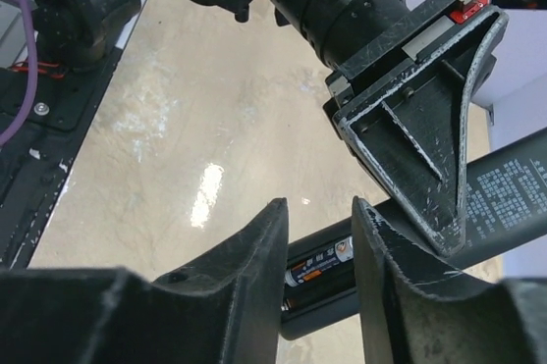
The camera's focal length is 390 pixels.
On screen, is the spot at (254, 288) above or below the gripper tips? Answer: Below
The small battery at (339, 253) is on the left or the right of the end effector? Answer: Right
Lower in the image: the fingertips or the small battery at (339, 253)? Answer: The small battery at (339, 253)
